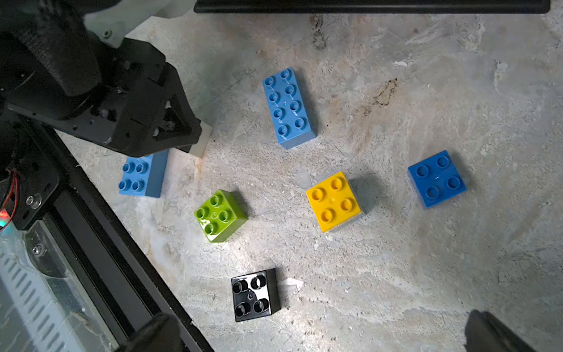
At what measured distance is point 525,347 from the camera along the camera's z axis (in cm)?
7.4

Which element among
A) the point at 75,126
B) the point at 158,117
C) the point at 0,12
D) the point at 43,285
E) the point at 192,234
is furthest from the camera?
the point at 43,285

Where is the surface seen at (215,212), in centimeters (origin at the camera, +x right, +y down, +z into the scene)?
(-5.5, 2.8, 27.0)

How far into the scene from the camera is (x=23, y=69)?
180mm

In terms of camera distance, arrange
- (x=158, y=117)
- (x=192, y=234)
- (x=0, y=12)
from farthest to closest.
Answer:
(x=192, y=234), (x=158, y=117), (x=0, y=12)

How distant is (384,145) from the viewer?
0.803 ft

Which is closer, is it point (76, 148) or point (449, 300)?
point (449, 300)

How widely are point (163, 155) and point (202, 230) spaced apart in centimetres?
8.2

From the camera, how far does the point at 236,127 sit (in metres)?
0.296

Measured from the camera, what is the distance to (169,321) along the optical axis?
0.332 feet

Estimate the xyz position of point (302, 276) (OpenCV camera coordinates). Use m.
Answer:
(0.019, 0.077, 0.254)

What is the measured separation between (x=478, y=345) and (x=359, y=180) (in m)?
0.168

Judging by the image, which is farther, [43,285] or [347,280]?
[43,285]

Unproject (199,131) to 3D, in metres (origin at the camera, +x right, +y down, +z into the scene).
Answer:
(-0.077, -0.041, 0.301)

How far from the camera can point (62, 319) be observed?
0.328m

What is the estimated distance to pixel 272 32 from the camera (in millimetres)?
297

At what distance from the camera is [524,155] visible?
0.207m

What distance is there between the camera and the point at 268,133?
0.931 ft

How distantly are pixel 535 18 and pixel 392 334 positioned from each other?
26.1 cm

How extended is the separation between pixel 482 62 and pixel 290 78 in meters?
0.163

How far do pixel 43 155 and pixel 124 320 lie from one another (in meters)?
0.199

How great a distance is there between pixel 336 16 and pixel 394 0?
0.055 m

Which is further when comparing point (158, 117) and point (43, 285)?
point (43, 285)
